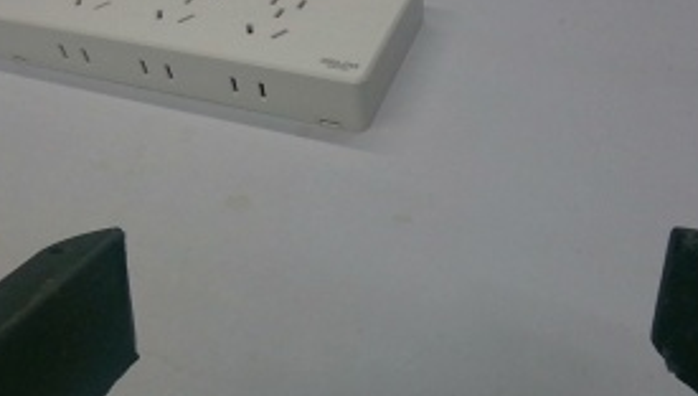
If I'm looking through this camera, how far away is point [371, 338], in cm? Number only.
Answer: 15.8
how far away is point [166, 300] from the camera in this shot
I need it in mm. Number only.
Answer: 170
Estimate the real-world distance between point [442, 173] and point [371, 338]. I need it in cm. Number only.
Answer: 7.0
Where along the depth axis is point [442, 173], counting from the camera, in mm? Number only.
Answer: 199
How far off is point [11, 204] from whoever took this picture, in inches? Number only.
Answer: 7.9
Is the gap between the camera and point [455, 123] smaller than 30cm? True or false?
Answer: true
